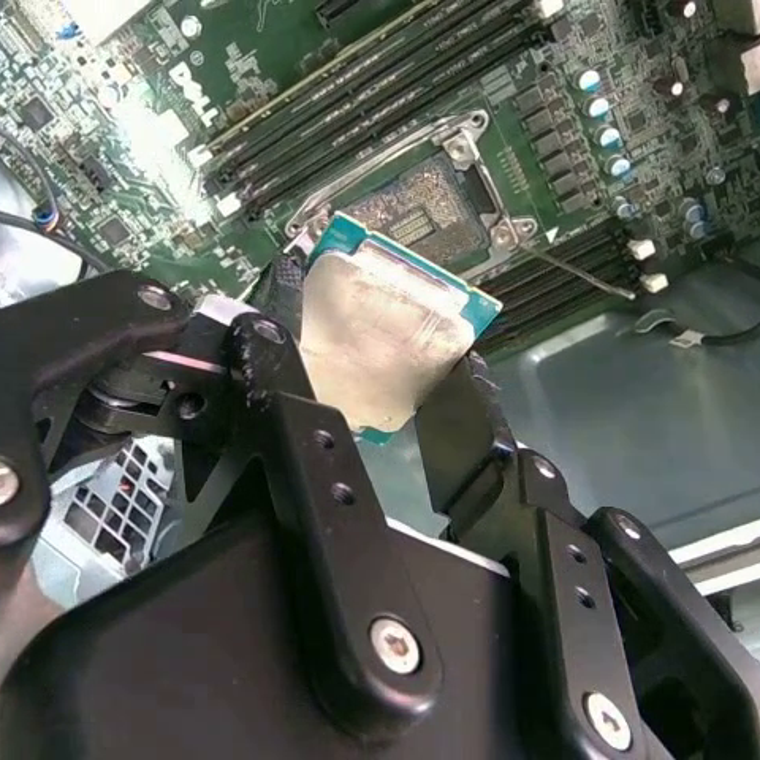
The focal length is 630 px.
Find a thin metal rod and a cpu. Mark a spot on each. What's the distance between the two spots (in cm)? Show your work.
Thin metal rod: pixel (575, 271), depth: about 30.3 cm
Cpu: pixel (385, 311), depth: about 14.2 cm
Difference in the image plane: about 11.2 cm
Depth difference = 30.3 - 14.2 = 16.1 cm
Total distance = sqrt(difference in the image plane^2 + depth difference^2) = sqrt(11.2^2 + 16.1^2) = 19.6 cm
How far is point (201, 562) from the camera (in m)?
0.068
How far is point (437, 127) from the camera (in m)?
0.267
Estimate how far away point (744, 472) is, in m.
0.219
